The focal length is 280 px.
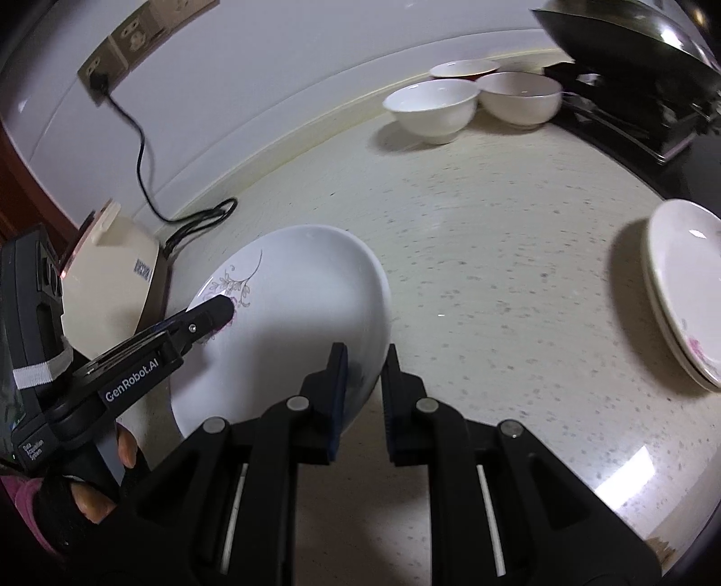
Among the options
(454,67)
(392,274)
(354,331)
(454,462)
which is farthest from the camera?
(454,67)

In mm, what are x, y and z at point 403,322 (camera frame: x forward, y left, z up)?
(189, -27, -21)

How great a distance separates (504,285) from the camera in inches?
6.92

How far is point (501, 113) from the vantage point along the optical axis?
0.773 ft

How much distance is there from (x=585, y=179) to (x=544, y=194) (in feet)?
0.198

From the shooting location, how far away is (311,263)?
17.5cm

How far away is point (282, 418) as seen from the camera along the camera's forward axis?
7.3 cm

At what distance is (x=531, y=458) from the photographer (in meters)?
0.054

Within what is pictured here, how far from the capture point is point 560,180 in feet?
0.659

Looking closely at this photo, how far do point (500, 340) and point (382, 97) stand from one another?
1.292 feet

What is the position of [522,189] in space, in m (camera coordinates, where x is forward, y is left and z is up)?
(0.214, -0.147, 0.096)

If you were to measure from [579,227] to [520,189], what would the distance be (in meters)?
0.069

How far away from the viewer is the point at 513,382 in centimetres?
13.9

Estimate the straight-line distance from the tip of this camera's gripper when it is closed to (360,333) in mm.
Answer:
21

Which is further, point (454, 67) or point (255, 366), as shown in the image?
point (454, 67)

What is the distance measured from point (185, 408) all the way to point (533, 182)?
1.104 ft

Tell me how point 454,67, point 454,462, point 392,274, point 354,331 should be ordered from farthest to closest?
point 454,67
point 392,274
point 354,331
point 454,462

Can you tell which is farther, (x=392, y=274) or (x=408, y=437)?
(x=392, y=274)

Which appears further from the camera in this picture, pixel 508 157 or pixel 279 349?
pixel 508 157

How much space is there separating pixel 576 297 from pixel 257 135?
1.438ft

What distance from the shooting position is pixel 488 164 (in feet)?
0.815

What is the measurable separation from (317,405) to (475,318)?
4.98 inches

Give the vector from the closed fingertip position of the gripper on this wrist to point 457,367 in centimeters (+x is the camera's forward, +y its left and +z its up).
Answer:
(3.0, -5.6, -1.0)

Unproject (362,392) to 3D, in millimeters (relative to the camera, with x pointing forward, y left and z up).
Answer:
(112, 1, -43)

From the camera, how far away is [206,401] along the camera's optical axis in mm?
146

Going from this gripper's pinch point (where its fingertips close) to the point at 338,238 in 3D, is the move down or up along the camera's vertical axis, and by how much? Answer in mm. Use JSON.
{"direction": "up", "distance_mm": 68}

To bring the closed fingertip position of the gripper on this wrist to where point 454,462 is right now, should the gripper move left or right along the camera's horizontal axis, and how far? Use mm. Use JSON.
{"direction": "right", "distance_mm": 21}
